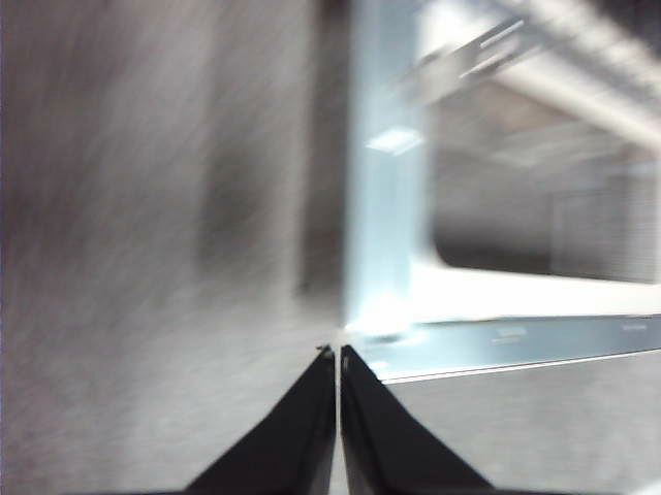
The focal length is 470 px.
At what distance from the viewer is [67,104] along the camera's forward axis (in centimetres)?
14.7

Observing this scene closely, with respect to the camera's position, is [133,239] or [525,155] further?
[525,155]

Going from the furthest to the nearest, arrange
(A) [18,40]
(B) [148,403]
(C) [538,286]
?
(C) [538,286] > (B) [148,403] > (A) [18,40]

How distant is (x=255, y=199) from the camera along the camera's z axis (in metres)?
0.183

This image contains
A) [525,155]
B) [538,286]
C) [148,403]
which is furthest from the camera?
[525,155]

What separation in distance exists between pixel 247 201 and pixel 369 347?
0.072m

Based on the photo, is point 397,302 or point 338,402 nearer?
point 338,402

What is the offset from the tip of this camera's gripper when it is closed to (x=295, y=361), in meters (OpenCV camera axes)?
(-0.018, 0.017, 0.070)

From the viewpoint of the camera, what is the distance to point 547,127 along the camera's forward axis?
30.2 cm

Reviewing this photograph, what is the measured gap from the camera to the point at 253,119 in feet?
0.600

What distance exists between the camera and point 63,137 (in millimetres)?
146

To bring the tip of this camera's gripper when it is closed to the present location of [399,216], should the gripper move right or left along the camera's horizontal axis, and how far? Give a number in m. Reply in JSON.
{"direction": "right", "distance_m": 0.021}

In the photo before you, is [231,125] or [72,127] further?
[231,125]

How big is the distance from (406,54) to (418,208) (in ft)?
0.188

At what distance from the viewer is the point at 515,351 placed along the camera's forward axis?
20.6 centimetres

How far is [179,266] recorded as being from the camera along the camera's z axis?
6.52 inches

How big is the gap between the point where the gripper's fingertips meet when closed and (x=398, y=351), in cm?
4.7

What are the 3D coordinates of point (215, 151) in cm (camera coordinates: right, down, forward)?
(-4.5, -3.6, 17.4)

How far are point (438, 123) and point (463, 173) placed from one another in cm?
3.1

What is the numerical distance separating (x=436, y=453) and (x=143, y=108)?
0.143m

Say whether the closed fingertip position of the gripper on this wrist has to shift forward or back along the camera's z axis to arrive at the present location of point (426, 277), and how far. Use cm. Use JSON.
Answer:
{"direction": "forward", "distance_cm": 5.6}

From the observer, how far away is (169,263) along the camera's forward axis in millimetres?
164

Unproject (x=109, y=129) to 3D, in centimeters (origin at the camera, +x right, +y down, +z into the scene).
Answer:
(-7.4, -3.9, 15.4)

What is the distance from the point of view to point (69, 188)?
0.482 ft

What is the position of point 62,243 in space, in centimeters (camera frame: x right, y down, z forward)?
(-8.5, -0.1, 14.6)

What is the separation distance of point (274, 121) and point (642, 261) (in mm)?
343

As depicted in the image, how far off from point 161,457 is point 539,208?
0.249m
